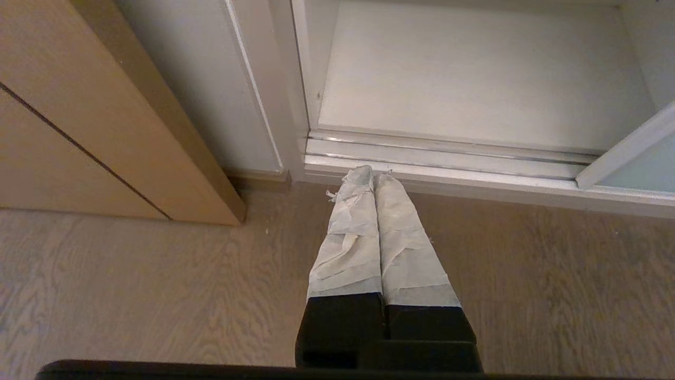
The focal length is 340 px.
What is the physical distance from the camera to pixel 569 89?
2.739 feet

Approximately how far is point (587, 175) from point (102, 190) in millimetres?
969

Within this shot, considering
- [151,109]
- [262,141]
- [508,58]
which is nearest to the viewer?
[151,109]

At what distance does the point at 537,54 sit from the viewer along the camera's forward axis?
2.914ft

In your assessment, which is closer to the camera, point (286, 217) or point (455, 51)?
point (286, 217)

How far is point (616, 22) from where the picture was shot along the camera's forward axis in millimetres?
941

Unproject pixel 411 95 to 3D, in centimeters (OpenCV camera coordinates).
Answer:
(18.0, -24.3, 83.3)

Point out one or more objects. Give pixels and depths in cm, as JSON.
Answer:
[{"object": "wooden floor", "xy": [132, 296], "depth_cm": 71.2}, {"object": "floor track", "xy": [449, 159], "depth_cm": 76.4}]

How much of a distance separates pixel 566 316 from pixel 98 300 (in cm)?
97.0

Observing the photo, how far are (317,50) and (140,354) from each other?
68.6cm

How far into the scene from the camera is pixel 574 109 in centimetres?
80.9

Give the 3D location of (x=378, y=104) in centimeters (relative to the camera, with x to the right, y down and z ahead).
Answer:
(9.9, -22.0, 82.4)

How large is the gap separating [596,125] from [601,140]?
4.2 centimetres

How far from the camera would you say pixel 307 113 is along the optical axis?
76.4 centimetres

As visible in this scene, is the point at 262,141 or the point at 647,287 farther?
the point at 647,287

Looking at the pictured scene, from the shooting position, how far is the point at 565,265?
73.5 cm

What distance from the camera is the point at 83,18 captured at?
0.947ft

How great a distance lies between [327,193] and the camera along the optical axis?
808mm
